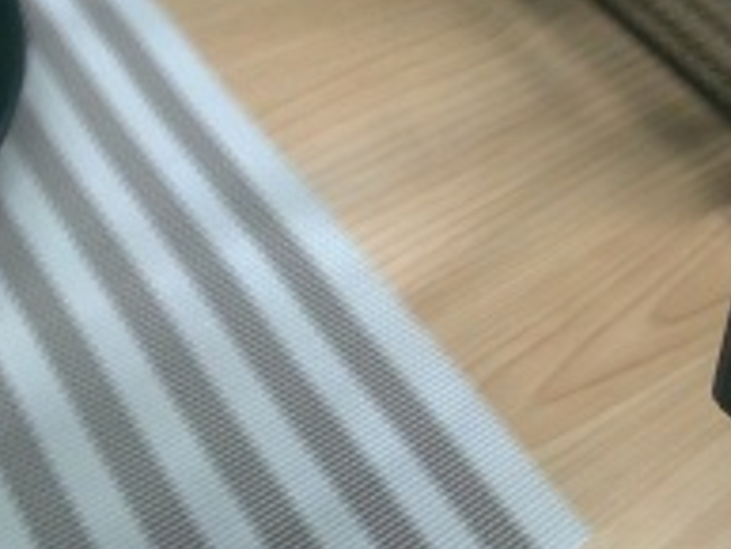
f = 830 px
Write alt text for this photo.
A grey and white striped mat lying on a light wood-grain surface.
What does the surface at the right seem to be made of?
Light wood or wood-look laminate
I'm trying to figure out if the surface at (282, 153) or the surface at (293, 342) is closer to the camera. Which?
The surface at (293, 342).
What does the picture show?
A slightly blurry close view of a striped woven-looking mat on a pale wood-grain surface, with parts of dark objects at the edges and a brownish textured item at the top right.
How far off is the grey striped placemat at (221, 407) from whoever took this picture?
21.4 centimeters.
